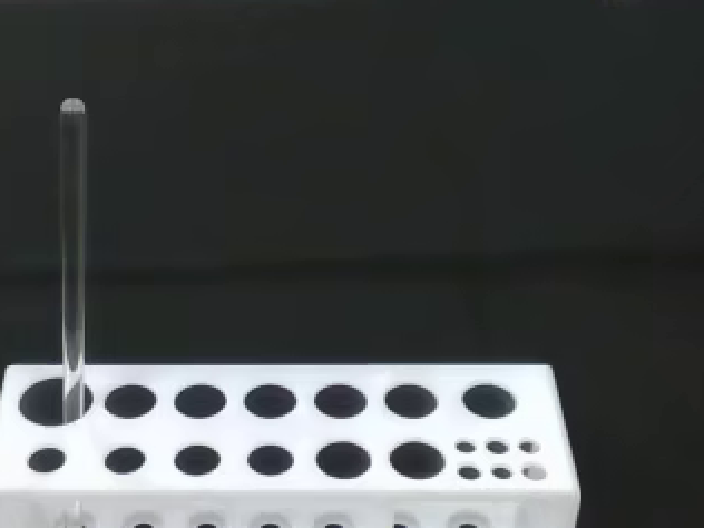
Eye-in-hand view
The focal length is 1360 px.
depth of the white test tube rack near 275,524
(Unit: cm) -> 53.0
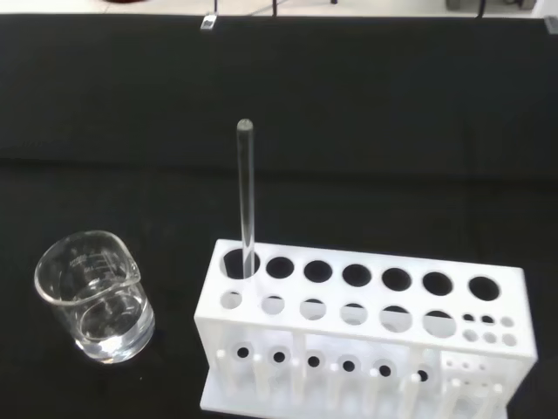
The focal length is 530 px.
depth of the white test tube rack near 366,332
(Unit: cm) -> 35.7
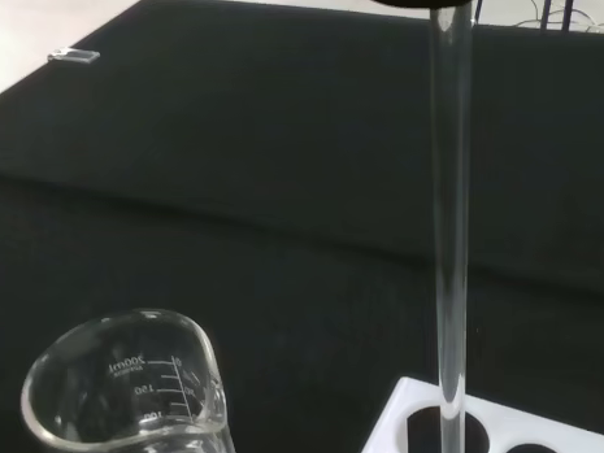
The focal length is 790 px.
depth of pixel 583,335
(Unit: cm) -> 40.7
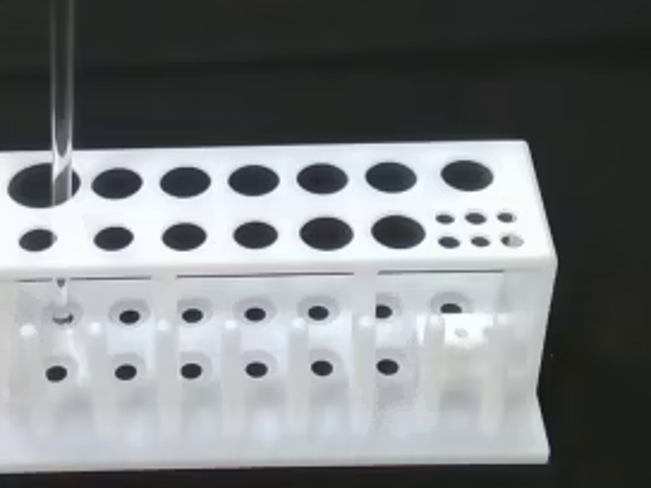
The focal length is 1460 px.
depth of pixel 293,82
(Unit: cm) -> 79.0
